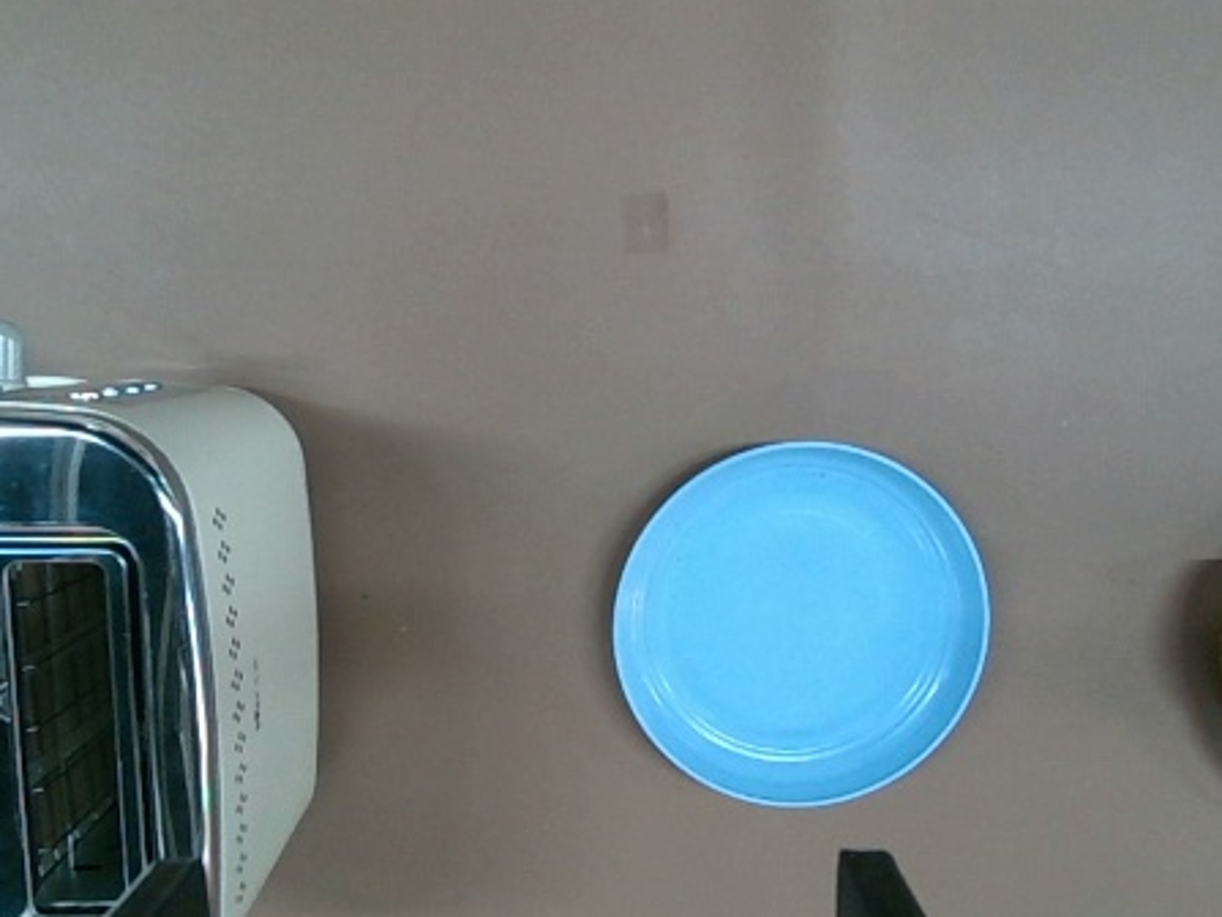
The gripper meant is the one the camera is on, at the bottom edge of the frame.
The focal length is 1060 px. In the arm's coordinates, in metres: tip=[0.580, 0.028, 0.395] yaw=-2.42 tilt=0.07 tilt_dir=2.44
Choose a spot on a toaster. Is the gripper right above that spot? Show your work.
Toaster: pixel (235, 599)
Spot straight below the gripper: (570, 472)
Error right in the picture ≈ -0.132 m
Error up in the picture ≈ -0.025 m
Picture right, in the arm's axes = (cos(yaw), sin(yaw)) = (cos(-2.42), sin(-2.42)) = (-0.751, -0.661)
Picture up, in the arm's axes = (-sin(yaw), cos(yaw)) = (0.661, -0.751)
Move = error right * picture right + error up * picture up = -0.132 * (-0.751, -0.661) + (-0.025) * (0.661, -0.751) = (0.083, 0.106) m
Goal = tip + move = (0.580, 0.028) + (0.083, 0.106) = (0.663, 0.134) m
Length of the move = sqrt(0.083^2 + 0.106^2) = 0.135 m
Lined up (within 0.02 m)? 0.135 >= 0.02, so no
